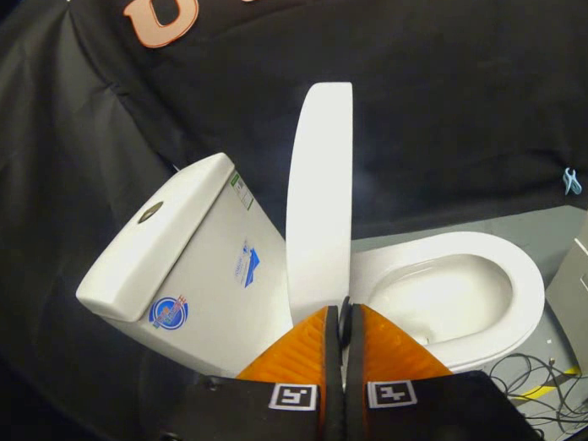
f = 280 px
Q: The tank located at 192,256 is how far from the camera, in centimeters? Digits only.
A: 33.6
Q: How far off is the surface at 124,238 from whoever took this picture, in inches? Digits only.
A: 13.1
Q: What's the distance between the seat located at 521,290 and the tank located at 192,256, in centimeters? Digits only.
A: 52.0
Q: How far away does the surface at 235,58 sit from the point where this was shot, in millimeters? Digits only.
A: 746
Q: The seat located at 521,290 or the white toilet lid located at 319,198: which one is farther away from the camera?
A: seat
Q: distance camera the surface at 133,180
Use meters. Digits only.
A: 0.908
